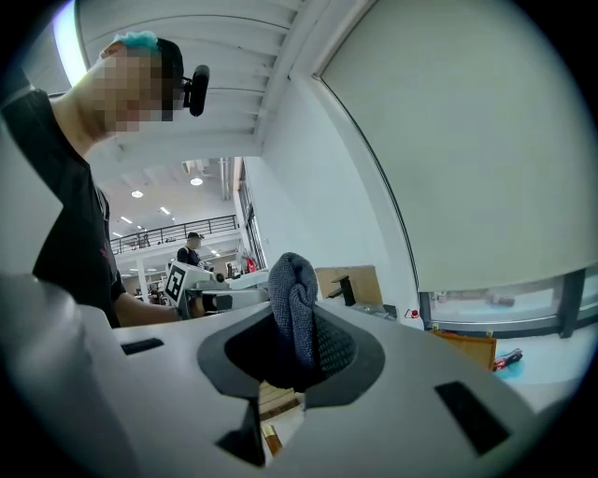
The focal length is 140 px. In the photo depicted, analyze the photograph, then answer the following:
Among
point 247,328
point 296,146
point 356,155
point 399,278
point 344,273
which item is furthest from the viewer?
point 296,146

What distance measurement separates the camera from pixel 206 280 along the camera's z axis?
21.5 cm

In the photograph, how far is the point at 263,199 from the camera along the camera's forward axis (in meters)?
2.260

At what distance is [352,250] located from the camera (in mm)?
801

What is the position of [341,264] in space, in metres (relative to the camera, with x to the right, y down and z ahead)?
(0.308, 0.210, 0.912)

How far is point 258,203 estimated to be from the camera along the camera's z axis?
2.571 metres

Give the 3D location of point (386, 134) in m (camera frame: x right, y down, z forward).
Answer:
(0.531, -0.579, 0.641)

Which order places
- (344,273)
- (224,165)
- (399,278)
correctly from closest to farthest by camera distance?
(399,278) < (344,273) < (224,165)

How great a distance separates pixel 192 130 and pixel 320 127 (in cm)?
169.1

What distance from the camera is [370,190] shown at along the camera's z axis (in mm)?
663

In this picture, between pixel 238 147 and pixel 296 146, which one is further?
pixel 238 147

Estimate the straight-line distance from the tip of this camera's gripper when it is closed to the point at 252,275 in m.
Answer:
1.742

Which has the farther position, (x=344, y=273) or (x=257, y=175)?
(x=257, y=175)

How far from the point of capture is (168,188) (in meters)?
4.674

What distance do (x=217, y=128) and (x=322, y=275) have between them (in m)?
2.172

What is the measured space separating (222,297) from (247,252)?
5.682m

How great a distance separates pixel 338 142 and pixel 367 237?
0.564 m

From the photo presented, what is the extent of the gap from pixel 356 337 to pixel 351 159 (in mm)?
805

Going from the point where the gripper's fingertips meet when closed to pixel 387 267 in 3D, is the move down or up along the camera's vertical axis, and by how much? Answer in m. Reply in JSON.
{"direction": "down", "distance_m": 0.112}

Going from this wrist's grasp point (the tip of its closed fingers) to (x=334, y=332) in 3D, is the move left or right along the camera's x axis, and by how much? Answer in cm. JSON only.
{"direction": "right", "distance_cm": 2.9}

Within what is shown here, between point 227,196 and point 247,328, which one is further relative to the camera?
point 227,196

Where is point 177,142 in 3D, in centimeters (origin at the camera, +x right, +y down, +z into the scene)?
(-153.7, -119.3, 131.9)

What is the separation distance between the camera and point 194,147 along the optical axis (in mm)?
1433

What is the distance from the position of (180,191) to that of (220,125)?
17.964 feet

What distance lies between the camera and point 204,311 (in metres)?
0.173

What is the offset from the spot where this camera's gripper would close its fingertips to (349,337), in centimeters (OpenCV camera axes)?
(3.4, -0.1, -4.8)

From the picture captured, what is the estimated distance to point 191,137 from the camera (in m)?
1.392
